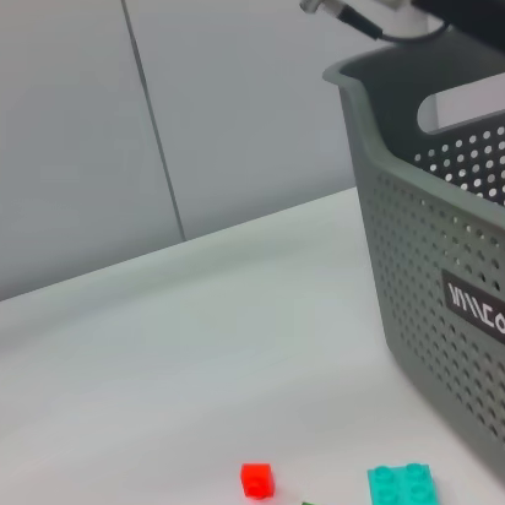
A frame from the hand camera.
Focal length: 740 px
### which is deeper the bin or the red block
the red block

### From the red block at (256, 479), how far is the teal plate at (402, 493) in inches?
3.0 in

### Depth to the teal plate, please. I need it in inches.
14.8 in

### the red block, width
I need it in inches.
0.7 in

